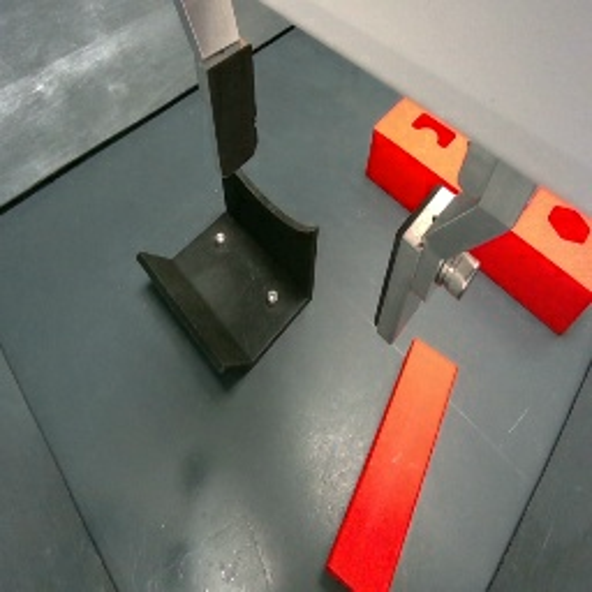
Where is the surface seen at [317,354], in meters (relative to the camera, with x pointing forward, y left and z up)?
(0.320, -0.025, -0.039)

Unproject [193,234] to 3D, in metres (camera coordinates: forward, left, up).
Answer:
(0.378, 0.101, 0.048)

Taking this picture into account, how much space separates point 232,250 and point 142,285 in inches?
3.57

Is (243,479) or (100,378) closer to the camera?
(243,479)

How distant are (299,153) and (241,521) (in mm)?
311

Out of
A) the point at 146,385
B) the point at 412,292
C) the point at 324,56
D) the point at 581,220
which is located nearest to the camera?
the point at 412,292

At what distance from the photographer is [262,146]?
0.44 m

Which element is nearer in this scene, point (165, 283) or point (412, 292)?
point (412, 292)

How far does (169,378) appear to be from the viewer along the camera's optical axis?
308 mm

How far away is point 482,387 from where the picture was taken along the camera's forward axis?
0.31 m

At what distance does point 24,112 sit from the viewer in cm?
39.2

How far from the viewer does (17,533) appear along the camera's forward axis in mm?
224

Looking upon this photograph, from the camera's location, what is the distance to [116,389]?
302 mm

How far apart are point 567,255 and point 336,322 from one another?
0.20 m

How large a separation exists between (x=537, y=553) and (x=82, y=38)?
0.57 m

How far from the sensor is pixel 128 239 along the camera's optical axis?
0.37 m

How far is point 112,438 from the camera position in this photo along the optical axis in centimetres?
28.5

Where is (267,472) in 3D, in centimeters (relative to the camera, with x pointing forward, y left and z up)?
(27.5, 1.7, -10.2)

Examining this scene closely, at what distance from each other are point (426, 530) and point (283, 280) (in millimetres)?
194

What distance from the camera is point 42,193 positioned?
0.40 m

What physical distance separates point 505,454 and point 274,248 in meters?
0.23

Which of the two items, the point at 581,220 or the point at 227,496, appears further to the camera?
the point at 581,220

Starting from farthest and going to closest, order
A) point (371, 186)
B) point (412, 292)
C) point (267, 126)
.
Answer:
point (267, 126) > point (371, 186) > point (412, 292)
